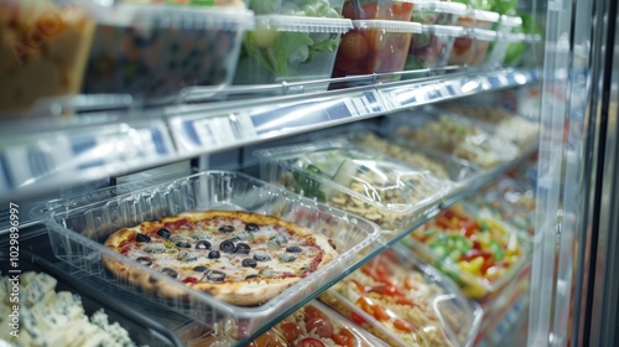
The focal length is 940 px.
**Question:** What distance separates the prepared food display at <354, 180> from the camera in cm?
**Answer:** Estimated at 121.9 cm.

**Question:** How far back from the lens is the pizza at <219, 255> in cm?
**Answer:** The pizza at <219, 255> sits about 97.7 cm away.

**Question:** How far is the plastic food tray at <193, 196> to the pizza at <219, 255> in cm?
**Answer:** Looks like 17.8 cm.

